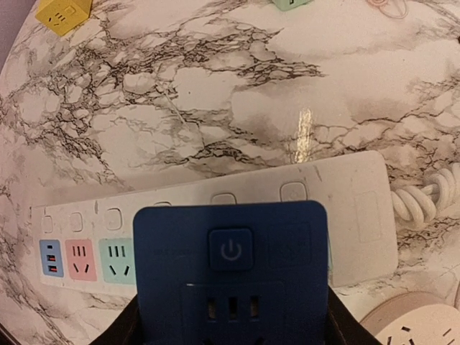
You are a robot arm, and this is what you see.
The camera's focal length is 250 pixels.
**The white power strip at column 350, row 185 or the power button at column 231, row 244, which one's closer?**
The power button.

